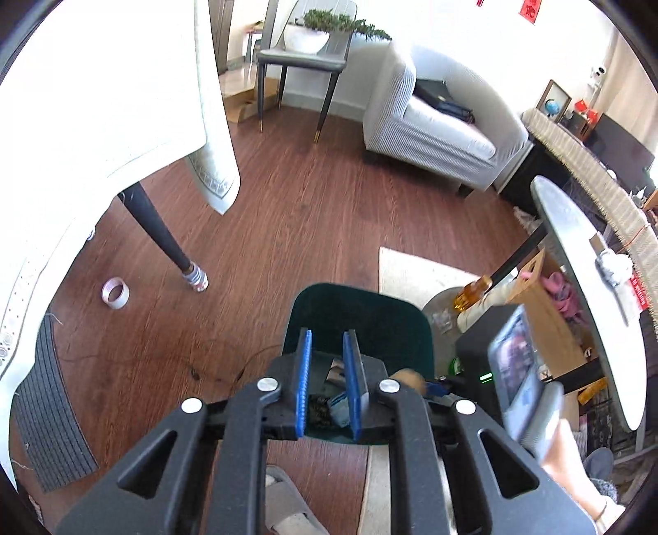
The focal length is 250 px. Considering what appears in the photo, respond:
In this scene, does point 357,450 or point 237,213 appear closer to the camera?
point 357,450

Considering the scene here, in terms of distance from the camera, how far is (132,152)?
0.174 metres

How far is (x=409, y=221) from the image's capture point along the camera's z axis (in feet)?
3.070

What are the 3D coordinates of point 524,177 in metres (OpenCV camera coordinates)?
(1.287, -0.621, 1.188)

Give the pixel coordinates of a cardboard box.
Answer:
(547, 317)

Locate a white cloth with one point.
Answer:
[103,103]

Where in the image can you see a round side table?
[584,264]

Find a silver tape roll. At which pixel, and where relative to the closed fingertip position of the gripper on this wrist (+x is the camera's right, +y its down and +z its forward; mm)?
(115,293), offset (-584, 23, 386)

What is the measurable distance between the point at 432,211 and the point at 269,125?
36.60 inches

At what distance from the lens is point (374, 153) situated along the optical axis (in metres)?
1.183

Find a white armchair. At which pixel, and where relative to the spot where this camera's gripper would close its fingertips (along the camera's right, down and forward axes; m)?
(436, 128), offset (0.441, -0.616, 0.697)

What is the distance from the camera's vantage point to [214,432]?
64 millimetres

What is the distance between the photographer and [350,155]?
1114 mm

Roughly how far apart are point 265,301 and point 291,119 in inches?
43.91

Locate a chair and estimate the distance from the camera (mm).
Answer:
(304, 62), 794 mm

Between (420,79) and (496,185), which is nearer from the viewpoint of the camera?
(420,79)

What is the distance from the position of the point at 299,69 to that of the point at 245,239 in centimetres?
120.0

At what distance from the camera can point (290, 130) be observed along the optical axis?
1159 mm

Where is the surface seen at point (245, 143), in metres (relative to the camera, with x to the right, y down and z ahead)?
(-0.375, -0.598, 1.017)

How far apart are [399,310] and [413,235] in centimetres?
57.8

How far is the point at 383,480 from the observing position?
42.9 centimetres

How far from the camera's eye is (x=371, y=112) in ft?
3.089

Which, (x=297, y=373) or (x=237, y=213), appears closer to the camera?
(x=297, y=373)
